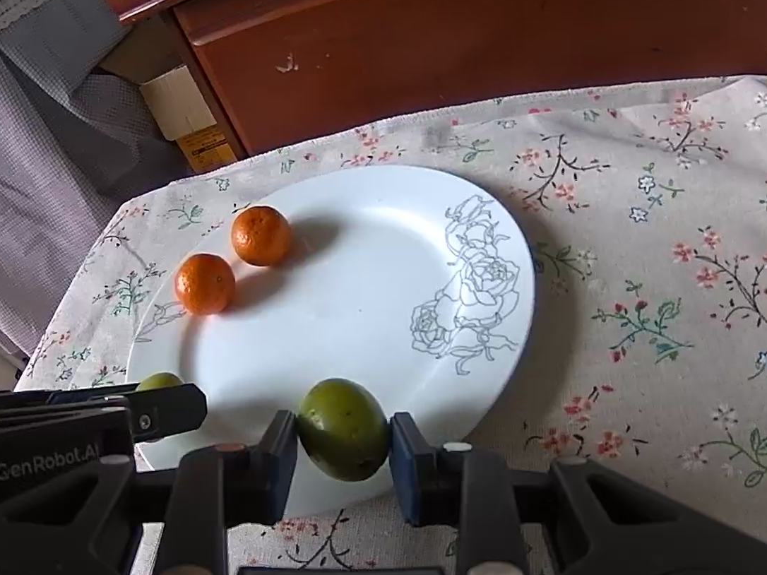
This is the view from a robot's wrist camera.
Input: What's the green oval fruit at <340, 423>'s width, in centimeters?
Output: 2.8 cm.
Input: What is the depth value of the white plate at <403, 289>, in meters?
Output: 0.247 m.
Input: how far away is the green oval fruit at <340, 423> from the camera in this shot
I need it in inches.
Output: 5.3 in.
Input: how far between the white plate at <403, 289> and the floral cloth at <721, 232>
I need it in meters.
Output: 0.160 m.
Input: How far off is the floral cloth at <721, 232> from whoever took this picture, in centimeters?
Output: 20.0 cm.
